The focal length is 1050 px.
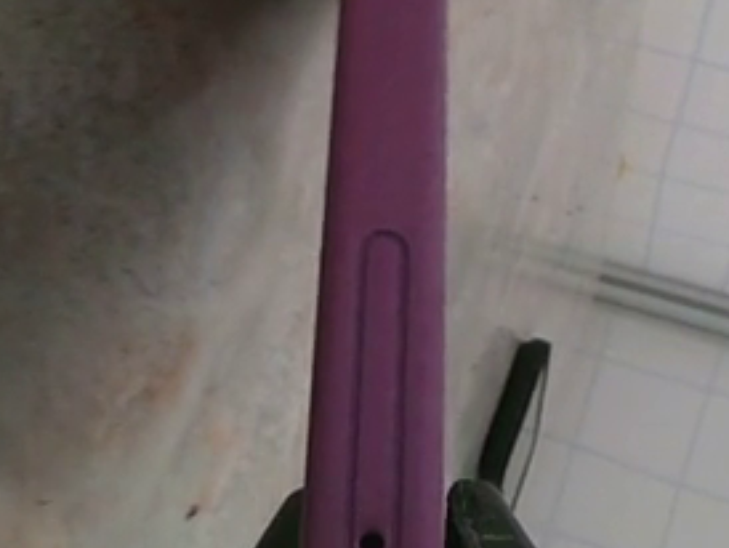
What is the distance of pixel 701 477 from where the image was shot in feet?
2.93

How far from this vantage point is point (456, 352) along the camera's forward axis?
34.2cm

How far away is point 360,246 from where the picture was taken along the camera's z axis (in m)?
0.07

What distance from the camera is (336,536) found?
0.219ft

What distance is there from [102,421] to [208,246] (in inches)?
1.07

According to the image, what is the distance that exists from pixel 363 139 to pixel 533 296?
42.5cm

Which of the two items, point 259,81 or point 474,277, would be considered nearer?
point 259,81

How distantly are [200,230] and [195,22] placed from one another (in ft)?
0.10

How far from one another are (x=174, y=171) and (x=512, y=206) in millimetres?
251

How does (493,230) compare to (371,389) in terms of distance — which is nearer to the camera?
(371,389)

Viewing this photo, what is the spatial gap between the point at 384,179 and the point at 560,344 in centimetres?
65.9

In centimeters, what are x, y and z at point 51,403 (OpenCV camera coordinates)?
(-3.4, 1.4, 11.5)

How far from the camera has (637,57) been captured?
2.315 ft

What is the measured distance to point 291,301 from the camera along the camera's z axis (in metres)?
0.18

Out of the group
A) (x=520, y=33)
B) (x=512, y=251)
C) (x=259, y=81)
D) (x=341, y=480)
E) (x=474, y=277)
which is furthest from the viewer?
(x=512, y=251)

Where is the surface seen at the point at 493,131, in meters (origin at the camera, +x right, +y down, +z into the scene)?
(0.037, -0.041, 0.296)

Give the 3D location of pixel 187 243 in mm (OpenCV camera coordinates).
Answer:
(-22, -4, 134)

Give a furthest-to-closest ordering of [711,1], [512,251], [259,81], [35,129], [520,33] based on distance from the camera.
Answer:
1. [711,1]
2. [512,251]
3. [520,33]
4. [259,81]
5. [35,129]

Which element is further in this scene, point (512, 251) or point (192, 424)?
point (512, 251)

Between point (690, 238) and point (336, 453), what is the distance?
854mm

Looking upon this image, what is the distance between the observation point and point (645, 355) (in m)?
0.95

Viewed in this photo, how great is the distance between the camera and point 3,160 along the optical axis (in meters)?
0.09

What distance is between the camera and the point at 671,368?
0.94m
